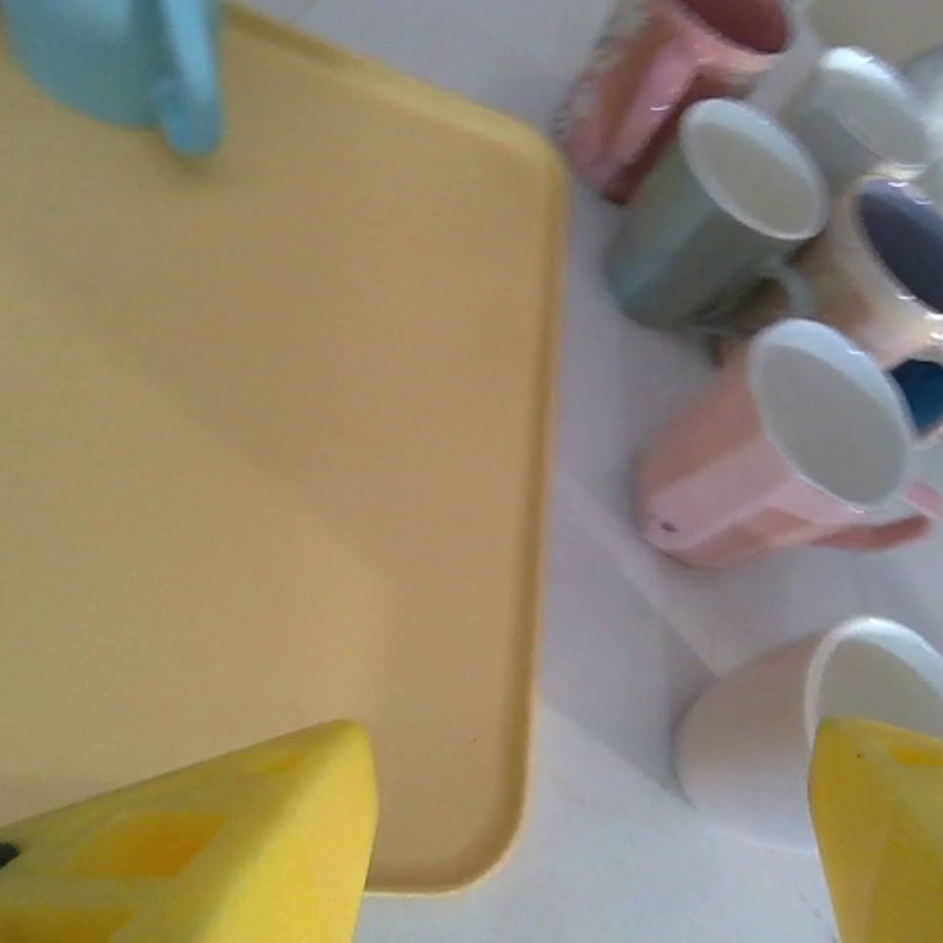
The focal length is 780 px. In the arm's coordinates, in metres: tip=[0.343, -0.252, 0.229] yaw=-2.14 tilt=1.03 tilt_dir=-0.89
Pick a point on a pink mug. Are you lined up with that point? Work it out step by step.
Pink mug: pixel (776, 443)
Spot straight below the gripper: (308, 844)
Error right in the picture: about 0.126 m
Error up in the picture: about 0.128 m
Picture right, in the arm's axes = (cos(yaw), sin(yaw)) = (cos(-2.14), sin(-2.14)) = (-0.539, -0.842)
Picture up, in the arm's axes = (-sin(yaw), cos(yaw)) = (0.842, -0.539)
Move = error right * picture right + error up * picture up = 0.126 * (-0.539, -0.842) + 0.128 * (0.842, -0.539) = (0.040, -0.175) m
New position = tip + move = (0.343, -0.252) + (0.040, -0.175) = (0.383, -0.427) m
Length of the move = sqrt(0.040^2 + (-0.175)^2) = 0.180 m
Lined up (within 0.02 m)? 0.180 >= 0.02, so no
